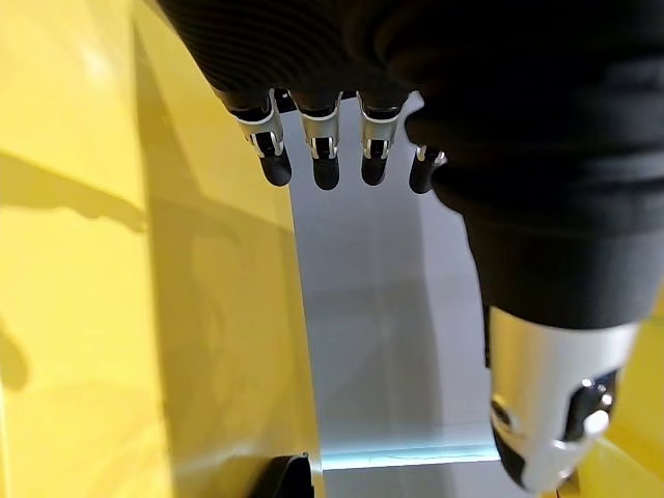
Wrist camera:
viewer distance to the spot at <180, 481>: 0.213 metres
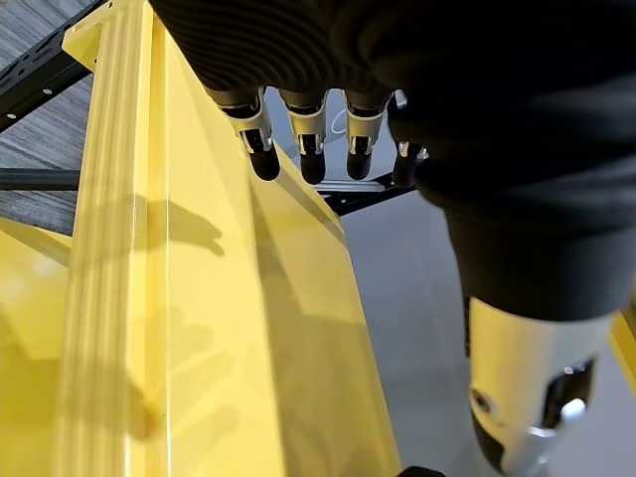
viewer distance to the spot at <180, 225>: 0.170 metres
